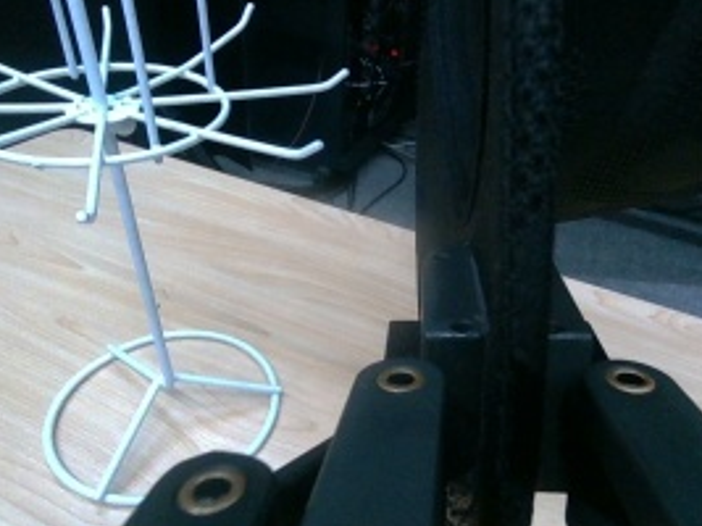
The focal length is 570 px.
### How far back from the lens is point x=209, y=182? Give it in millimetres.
632

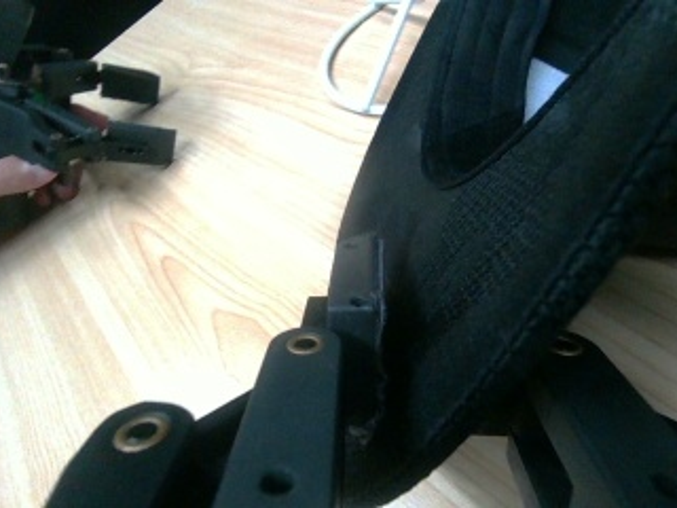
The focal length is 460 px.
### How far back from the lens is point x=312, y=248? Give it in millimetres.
210

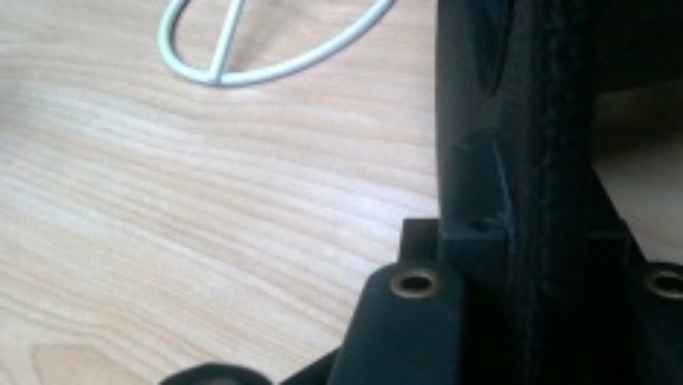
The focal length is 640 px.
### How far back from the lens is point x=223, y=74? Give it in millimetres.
301

